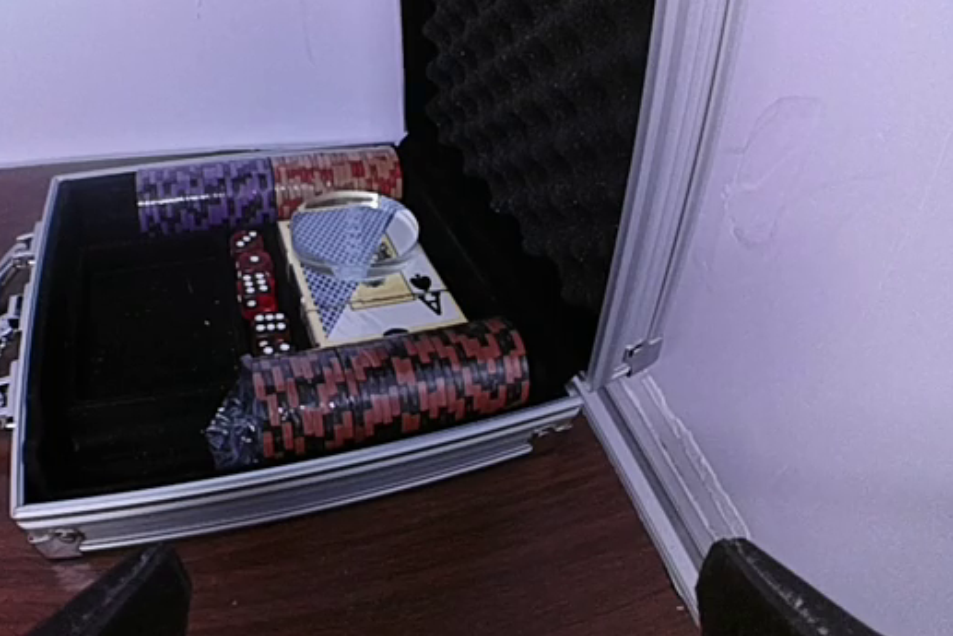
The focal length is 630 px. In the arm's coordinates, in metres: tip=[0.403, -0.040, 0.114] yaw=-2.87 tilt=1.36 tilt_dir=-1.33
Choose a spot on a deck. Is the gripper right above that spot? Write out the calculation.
Deck: pixel (373, 301)
Going straight down, the gripper lands: below the image
Error right in the image ≈ -0.020 m
Error up in the image ≈ 0.162 m
Image right, in the arm's axes = (cos(yaw), sin(yaw)) = (cos(-2.87), sin(-2.87)) = (-0.963, -0.268)
Image up, in the arm's axes = (-sin(yaw), cos(yaw)) = (0.268, -0.963)
Move = error right × image right + error up × image up = -0.020 × (-0.963, -0.268) + 0.162 × (0.268, -0.963) = (0.063, -0.151) m
New position = tip + move = (0.403, -0.040) + (0.063, -0.151) = (0.466, -0.191) m
Distance to move = √(0.063² + (-0.151)²) = 0.164 m
Lined up (within 0.02 m)? 0.164 ≥ 0.02, so no
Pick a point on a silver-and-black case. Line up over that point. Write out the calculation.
Silver-and-black case: pixel (299, 491)
Going straight down, the gripper lands: below the image
Error right in the image ≈ -0.038 m
Error up in the image ≈ 0.070 m
Image right, in the arm's axes = (cos(yaw), sin(yaw)) = (cos(-2.87), sin(-2.87)) = (-0.963, -0.268)
Image up, in the arm's axes = (-sin(yaw), cos(yaw)) = (0.268, -0.963)
Move = error right × image right + error up × image up = -0.038 × (-0.963, -0.268) + 0.070 × (0.268, -0.963) = (0.055, -0.057) m
New position = tip + move = (0.403, -0.040) + (0.055, -0.057) = (0.458, -0.097) m
Distance to move = √(0.055² + (-0.057)²) = 0.079 m
Lined up already (within 0.02 m)? 0.079 ≥ 0.02, so no
